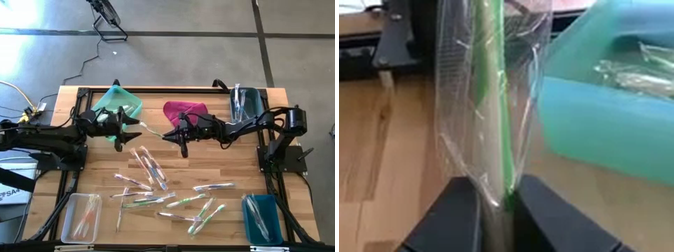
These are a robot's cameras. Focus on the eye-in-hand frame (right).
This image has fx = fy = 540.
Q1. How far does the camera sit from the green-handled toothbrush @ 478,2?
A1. It's about 4.3 inches away.

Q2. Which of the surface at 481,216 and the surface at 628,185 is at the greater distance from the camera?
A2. The surface at 628,185 is deeper.

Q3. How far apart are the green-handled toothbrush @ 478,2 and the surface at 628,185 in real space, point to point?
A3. My estimate is 11.0 inches.

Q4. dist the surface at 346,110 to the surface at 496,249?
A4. Around 16.0 inches.

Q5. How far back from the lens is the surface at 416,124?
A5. Estimated at 17.6 inches.

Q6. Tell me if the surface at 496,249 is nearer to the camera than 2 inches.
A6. no

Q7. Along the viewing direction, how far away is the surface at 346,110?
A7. Close to 18.6 inches.

